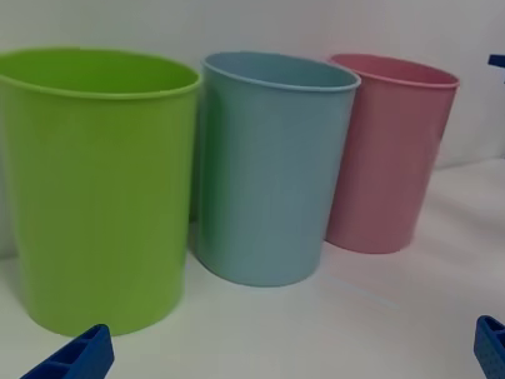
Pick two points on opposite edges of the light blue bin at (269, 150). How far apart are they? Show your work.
Actual size ≈ 27.0 cm
Opposite edges: (249, 284), (284, 56)
Size in the image = √((284 - 249)² + (284 - 56)²) = 231 px
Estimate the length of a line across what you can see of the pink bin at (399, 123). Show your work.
Actual size ≈ 26.1 cm
Opposite edges: (389, 252), (395, 60)
Size in the image = √((395 - 389)² + (252 - 60)²) = 192 px
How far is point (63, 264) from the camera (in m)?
0.409
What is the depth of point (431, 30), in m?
0.790
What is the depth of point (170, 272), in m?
0.461
